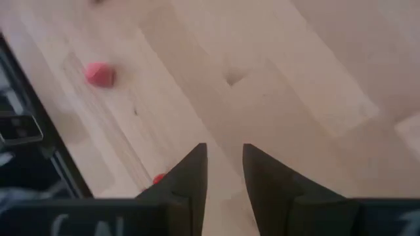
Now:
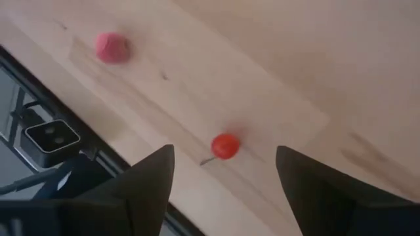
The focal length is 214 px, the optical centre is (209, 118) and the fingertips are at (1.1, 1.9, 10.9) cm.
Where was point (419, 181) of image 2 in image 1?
out of view
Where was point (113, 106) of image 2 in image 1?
[84, 118]
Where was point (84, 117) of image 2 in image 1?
[53, 117]
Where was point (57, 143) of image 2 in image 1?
[18, 135]
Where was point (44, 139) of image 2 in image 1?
[8, 128]
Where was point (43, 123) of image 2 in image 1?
[13, 115]
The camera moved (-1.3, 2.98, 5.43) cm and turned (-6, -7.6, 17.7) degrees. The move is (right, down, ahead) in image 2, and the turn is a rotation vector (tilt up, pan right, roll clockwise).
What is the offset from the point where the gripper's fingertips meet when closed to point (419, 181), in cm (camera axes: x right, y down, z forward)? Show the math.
Match in image 1: out of view, so can't triangulate
Depth by eye ≈ 15.7 cm
Right of the camera ≈ 15.6 cm
Down from the camera ≈ 4.7 cm
Offset = (right, down, depth) - fingertips = (15.6, 4.7, 15.7) - (1.1, 1.9, 10.9) = (14.5, 2.8, 4.8) cm
Between the fingers? no
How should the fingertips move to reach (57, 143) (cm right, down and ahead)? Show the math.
Match in image 1: (18, 135)
Lens distortion: small
With the camera's turn undone = (18, 135) rotated by (6, 7.6, -17.7) degrees = (75, 159)
Disparity in x = 75 - 57 = 18 px
Pixels from centre = 75 - 209 = -134 px
Depth = (focal length * move right - pixels from centre * move ahead) / disparity = (214 * (-1.3) - (-134) * 5.43) / 18 = (-278.2 - (-727.62)) / 18 = 449.42 / 18 = 25.0 cm
Right of the camera ≈ -18.0 cm
Down from the camera ≈ 3.0 cm
Offset = (right, down, depth) - fingertips = (-18.0, 3.0, 25.0) - (1.1, 1.9, 10.9) = (-19.1, 1.1, 14.1) cm
Between the fingers? no
